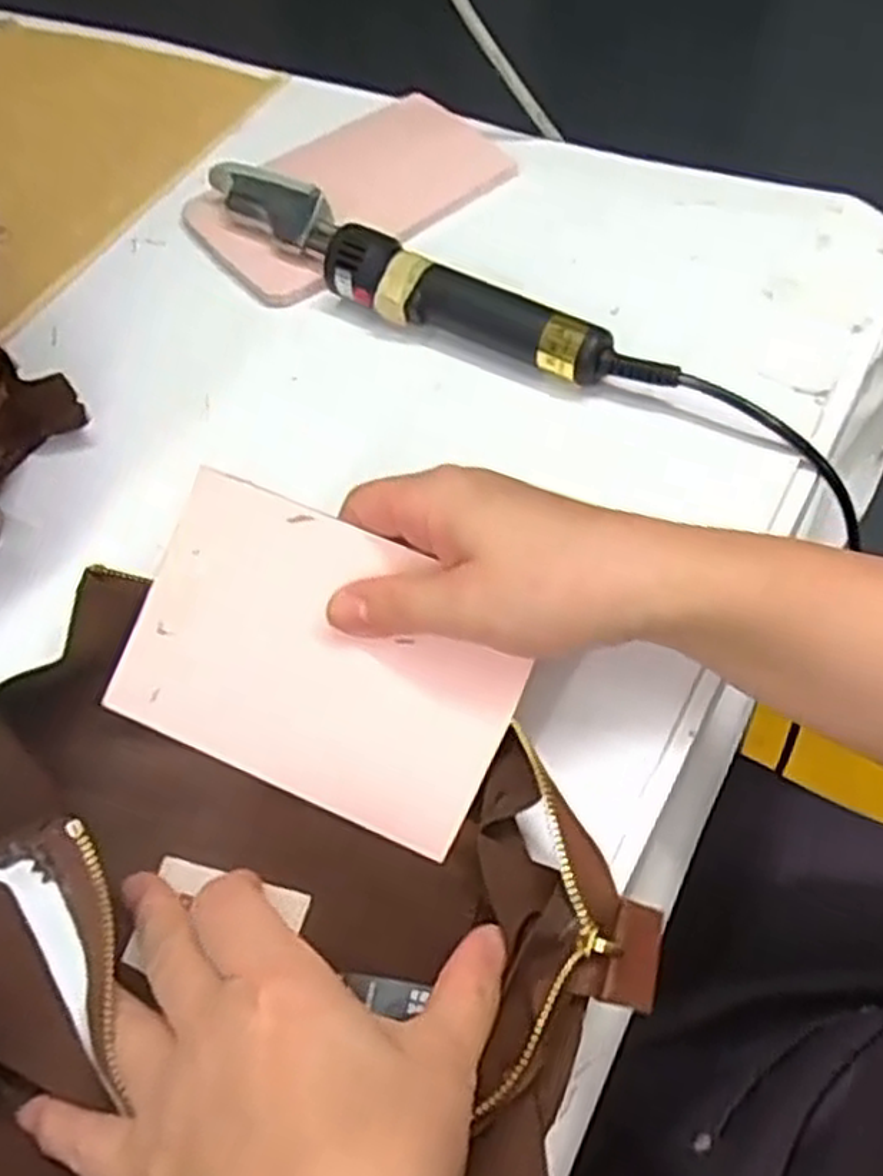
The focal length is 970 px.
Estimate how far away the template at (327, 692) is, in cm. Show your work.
Edges: (152, 578), (502, 742)
Real size ≈ 14.7 cm
Size in pixels = √((502 − 152)² + (742 − 578)²) = 387 px
Depth = focal length × real size ÷ size in pixels = 970 × 14.7 ÷ 387 = 36.8 cm
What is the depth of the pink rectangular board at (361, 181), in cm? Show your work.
Edges: (220, 265), (483, 132)
Real size ≈ 17.5 cm
Size in pixels = √((483 − 220)² + (265 − 132)²) = 295 px
Depth = focal length × real size ÷ size in pixels = 970 × 17.5 ÷ 295 = 57.5 cm
